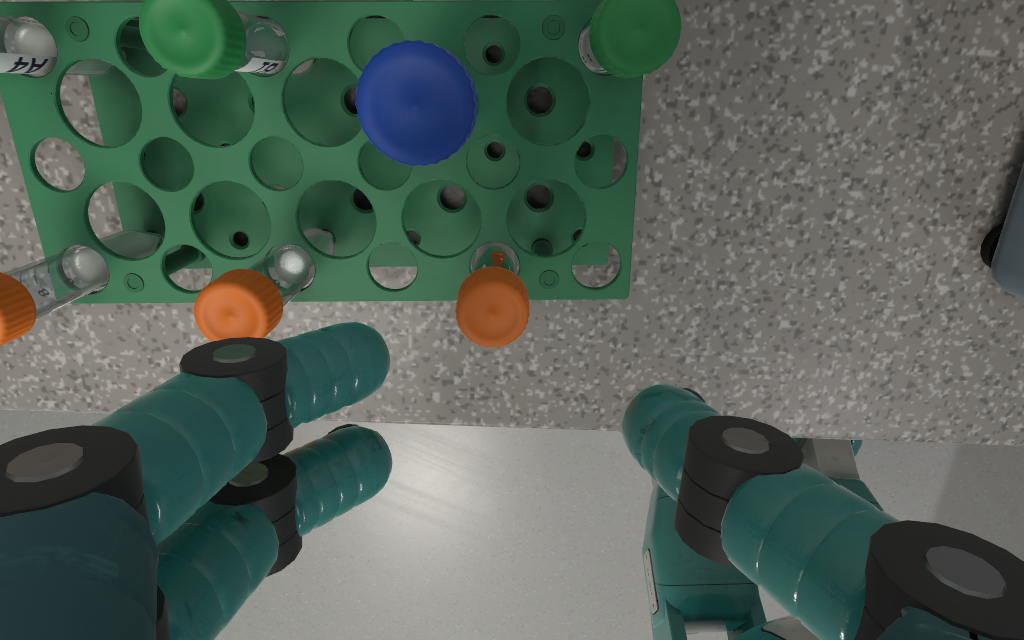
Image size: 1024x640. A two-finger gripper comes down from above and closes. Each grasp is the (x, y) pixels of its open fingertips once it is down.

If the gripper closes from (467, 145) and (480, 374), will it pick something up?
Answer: No

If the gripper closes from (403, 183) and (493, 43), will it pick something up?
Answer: Yes

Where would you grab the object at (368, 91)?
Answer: [[413, 7], [444, 191]]

